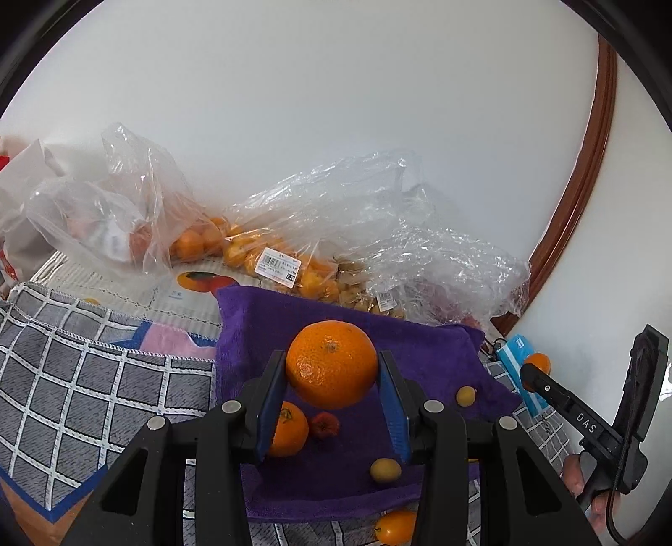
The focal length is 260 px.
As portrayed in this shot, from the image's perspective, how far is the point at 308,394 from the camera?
0.101 metres

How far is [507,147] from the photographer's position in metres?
0.376

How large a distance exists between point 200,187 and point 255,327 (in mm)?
260

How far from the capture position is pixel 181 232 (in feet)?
0.806

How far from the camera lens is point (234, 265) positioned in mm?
327

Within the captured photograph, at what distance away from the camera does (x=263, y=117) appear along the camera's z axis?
0.301 meters

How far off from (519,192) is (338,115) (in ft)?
1.428

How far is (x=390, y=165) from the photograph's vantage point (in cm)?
28.6

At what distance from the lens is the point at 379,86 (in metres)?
0.298

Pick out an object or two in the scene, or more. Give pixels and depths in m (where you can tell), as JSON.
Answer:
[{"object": "large round orange", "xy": [332, 364], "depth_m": 0.102}, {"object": "checked grey cloth", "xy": [84, 387]}, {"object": "purple towel", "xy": [424, 353], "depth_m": 0.339}, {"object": "small red fruit", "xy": [324, 425], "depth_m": 0.179}]

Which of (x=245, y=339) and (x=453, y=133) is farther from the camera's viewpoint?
(x=453, y=133)

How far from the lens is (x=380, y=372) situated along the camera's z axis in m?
0.107

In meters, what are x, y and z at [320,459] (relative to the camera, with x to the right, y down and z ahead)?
(-0.009, 0.129, 0.170)

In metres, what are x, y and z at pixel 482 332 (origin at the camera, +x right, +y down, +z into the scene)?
(0.253, 0.068, 0.378)

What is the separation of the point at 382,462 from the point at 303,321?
16.1cm

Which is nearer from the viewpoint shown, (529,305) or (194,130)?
(194,130)

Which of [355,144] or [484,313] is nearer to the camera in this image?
[355,144]
